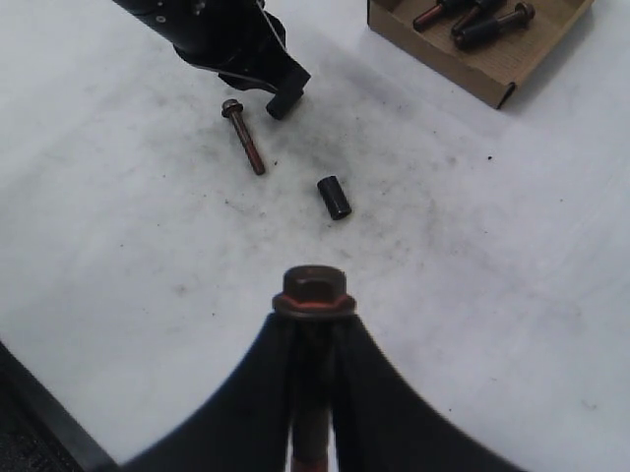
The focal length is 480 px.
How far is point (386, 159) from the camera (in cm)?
42.1
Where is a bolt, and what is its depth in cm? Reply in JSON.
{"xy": [232, 108], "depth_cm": 43.2}
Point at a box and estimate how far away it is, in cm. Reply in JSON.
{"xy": [490, 71], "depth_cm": 43.9}
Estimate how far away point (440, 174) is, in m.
0.414
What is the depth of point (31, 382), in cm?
38.2
